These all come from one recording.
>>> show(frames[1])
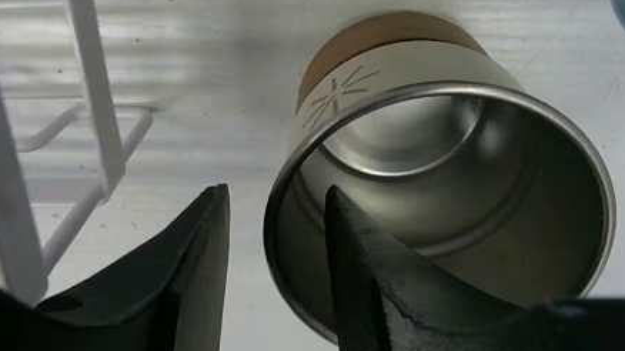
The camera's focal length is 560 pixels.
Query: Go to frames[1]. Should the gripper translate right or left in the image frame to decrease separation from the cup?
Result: Right
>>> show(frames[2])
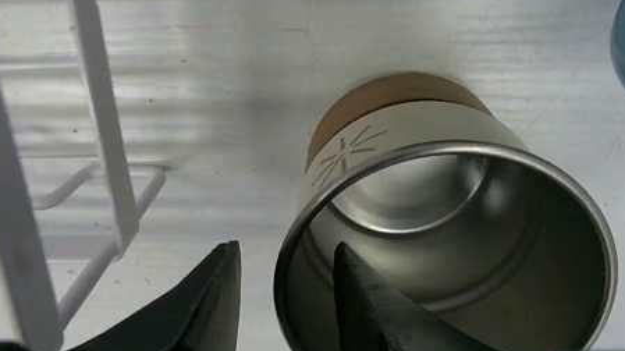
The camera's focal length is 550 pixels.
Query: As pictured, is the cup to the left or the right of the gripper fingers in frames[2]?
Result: Right
